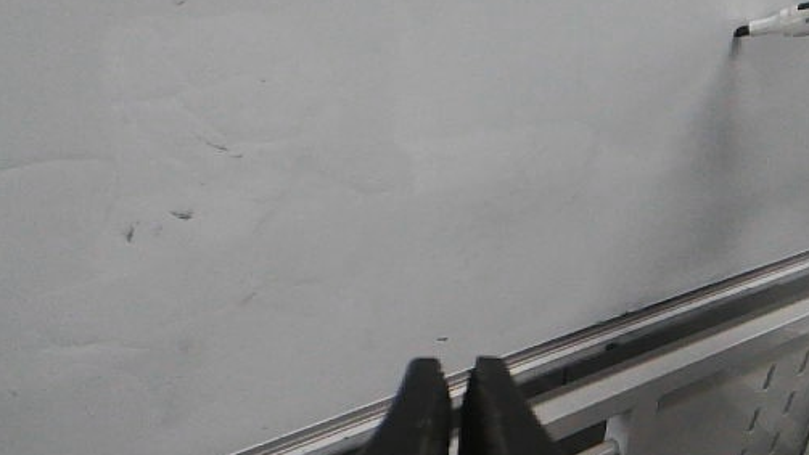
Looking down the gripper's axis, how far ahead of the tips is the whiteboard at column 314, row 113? approx. 17.5 cm
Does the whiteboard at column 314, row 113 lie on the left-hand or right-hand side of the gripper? left
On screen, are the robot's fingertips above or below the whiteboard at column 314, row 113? below
